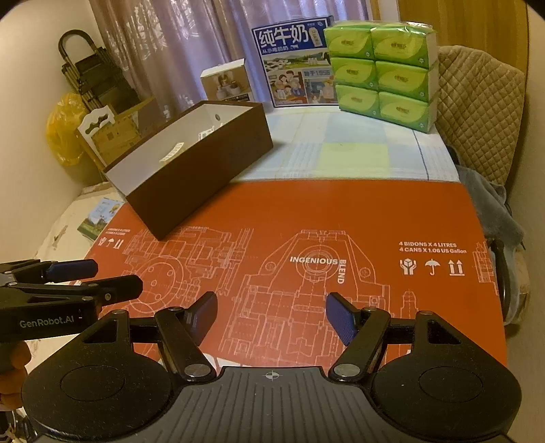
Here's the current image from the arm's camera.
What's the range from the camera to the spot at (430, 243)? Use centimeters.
31.9 cm
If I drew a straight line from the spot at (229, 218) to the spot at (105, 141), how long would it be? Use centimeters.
128.4 cm
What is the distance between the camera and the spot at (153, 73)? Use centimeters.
149.9 cm
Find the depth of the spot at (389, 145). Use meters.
0.490 m
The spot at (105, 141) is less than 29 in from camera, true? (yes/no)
no
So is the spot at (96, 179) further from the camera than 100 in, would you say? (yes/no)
no
